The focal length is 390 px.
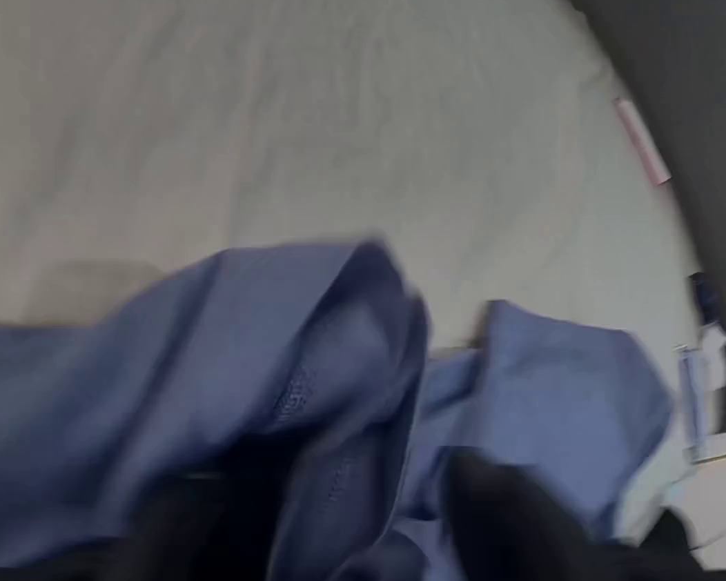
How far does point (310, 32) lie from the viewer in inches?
7.71

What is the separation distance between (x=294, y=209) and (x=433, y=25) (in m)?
0.24

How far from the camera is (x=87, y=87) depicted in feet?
0.39

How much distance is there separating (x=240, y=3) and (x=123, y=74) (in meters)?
0.09

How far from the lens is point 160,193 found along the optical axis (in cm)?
12.9

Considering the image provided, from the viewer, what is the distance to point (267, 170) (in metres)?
0.16

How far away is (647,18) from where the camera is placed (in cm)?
74.8

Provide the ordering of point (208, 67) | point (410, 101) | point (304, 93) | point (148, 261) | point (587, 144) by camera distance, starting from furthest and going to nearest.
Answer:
point (587, 144)
point (410, 101)
point (304, 93)
point (208, 67)
point (148, 261)

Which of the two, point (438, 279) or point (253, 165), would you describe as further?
point (438, 279)

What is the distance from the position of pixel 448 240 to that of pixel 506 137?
0.454 ft

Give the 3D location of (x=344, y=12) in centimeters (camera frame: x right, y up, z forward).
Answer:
(-1.2, 18.5, 21.9)

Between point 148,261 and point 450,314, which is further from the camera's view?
point 450,314

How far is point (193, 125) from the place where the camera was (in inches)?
5.62

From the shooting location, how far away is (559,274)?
277mm

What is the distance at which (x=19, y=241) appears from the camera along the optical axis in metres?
0.10

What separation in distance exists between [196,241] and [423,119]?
0.536 ft

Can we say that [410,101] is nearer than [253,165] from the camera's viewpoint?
No

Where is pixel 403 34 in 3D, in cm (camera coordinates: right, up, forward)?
(3.0, 18.9, 24.8)

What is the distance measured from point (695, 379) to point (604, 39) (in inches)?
39.29

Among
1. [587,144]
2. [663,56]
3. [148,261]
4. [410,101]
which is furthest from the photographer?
[663,56]

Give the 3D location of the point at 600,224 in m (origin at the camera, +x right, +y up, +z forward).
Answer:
(0.250, 0.068, 0.360)

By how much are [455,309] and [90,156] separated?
0.590 feet

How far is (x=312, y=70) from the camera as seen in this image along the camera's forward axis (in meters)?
0.19
